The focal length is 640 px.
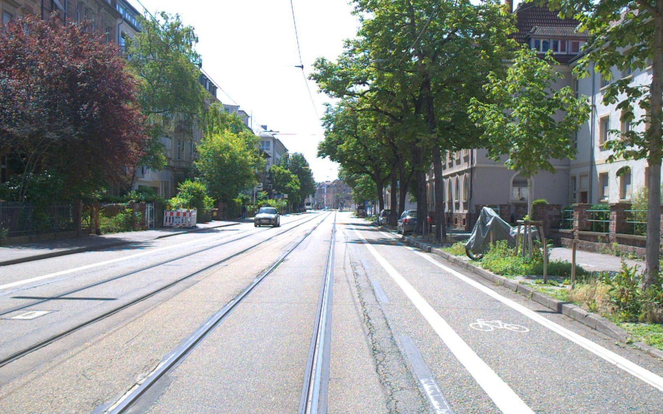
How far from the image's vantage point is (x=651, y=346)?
765cm

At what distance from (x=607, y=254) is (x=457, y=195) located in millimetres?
28014

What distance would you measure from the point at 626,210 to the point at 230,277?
13098 mm

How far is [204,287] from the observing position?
12342 mm

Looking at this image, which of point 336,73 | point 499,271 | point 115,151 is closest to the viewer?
point 499,271

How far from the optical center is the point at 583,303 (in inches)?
401

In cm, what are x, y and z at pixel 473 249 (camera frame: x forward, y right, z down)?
(1911, 423, 121)

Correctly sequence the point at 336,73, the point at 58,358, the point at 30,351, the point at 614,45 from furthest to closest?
the point at 336,73
the point at 614,45
the point at 30,351
the point at 58,358

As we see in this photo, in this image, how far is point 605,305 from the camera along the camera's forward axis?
9186 mm

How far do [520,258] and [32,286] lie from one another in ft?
35.4

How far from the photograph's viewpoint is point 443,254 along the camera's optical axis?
21896 millimetres

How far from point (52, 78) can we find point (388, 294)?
18635 millimetres

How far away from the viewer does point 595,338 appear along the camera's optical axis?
26.7 ft

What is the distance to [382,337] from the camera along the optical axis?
7835mm

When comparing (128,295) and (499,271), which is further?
(499,271)

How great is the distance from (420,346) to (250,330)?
2.18 m

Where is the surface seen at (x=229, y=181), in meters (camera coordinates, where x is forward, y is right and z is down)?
(67.39, -10.63, -2.58)

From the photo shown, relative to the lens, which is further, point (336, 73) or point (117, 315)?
point (336, 73)

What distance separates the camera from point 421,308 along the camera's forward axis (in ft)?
33.1

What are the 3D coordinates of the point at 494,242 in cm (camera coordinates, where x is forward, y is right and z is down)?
(1862, 476, 99)

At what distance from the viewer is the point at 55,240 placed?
2582 cm

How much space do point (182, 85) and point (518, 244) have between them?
31.6 m

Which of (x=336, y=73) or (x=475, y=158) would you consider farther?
(x=475, y=158)
